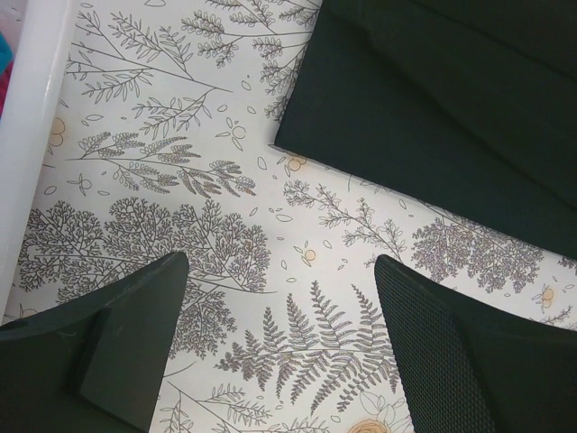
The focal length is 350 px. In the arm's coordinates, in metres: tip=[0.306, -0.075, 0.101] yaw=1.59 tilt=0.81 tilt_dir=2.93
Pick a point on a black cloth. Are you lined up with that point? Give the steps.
Black cloth: pixel (431, 101)
Going straight down, the gripper lands at: (249, 235)
Error right in the picture ≈ 0.127 m
Error up in the picture ≈ 0.092 m
Picture right, in the arm's axes = (cos(yaw), sin(yaw)) = (cos(1.59), sin(1.59)) = (-0.019, 1.000)
Picture up, in the arm's axes = (-sin(yaw), cos(yaw)) = (-1.000, -0.019)
Move = error right × picture right + error up × picture up = 0.127 × (-0.019, 1.000) + 0.092 × (-1.000, -0.019) = (-0.094, 0.125) m
Goal = tip + move = (0.306, -0.075) + (-0.094, 0.125) = (0.212, 0.050) m
Length of the move = √((-0.094)² + 0.125²) = 0.156 m
Lined up (within 0.02 m)? 0.156 ≥ 0.02, so no
